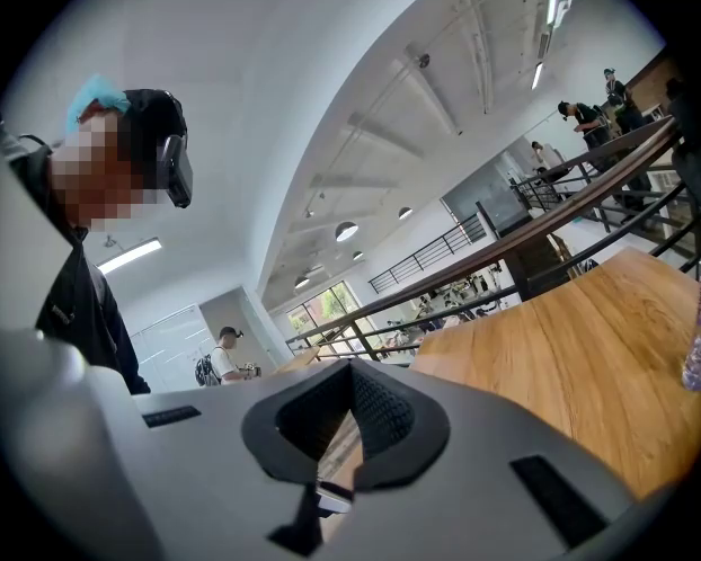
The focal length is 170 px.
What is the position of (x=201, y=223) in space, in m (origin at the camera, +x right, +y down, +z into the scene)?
(-2.578, -0.968, 2.313)

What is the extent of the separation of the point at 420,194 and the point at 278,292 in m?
5.71

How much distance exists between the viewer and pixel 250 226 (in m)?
2.06

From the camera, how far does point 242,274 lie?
2734 millimetres

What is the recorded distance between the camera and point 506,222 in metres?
4.07

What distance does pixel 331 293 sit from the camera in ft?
21.74

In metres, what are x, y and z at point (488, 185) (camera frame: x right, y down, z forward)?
(4.280, -2.953, 3.978)

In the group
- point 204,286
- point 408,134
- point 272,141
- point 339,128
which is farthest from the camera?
point 408,134

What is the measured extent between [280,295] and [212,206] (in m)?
3.41

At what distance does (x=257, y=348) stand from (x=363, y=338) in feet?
9.62

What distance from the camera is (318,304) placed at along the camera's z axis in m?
6.23

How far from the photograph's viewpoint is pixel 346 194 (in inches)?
166.24

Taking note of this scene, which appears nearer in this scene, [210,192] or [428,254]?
[210,192]

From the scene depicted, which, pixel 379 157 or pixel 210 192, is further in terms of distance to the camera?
pixel 379 157

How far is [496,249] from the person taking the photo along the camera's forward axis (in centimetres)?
57.1

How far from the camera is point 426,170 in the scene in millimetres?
4627

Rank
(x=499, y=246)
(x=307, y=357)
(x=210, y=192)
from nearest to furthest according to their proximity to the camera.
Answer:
1. (x=499, y=246)
2. (x=307, y=357)
3. (x=210, y=192)

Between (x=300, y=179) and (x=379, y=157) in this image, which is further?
(x=379, y=157)

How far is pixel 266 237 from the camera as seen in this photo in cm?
176.3

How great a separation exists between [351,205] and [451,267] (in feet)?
15.50

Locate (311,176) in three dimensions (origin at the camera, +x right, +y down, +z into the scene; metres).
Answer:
(-0.301, -0.798, 1.169)

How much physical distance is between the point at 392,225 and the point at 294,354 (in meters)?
5.57

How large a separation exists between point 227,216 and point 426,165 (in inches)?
222.31
